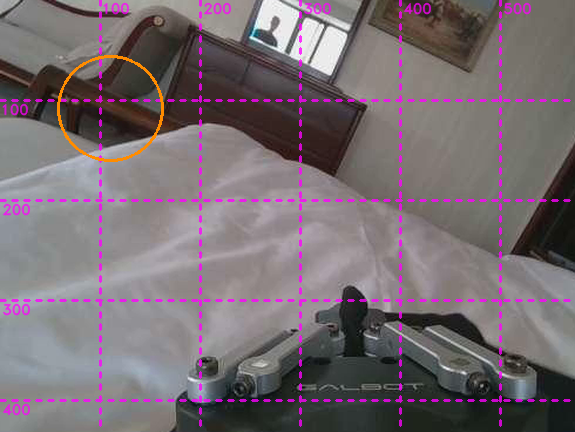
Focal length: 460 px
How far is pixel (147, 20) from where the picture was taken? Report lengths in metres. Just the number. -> 2.52
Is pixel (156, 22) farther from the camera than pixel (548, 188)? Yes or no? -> no
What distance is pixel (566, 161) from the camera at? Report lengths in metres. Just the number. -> 3.25
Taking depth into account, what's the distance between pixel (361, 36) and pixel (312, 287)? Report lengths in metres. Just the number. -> 2.94
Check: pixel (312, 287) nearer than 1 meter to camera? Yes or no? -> yes
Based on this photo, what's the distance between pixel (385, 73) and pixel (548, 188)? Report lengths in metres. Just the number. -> 1.52
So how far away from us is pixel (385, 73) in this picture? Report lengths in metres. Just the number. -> 3.23
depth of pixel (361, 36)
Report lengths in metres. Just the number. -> 3.17
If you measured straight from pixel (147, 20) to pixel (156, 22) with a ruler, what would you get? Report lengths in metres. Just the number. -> 0.06
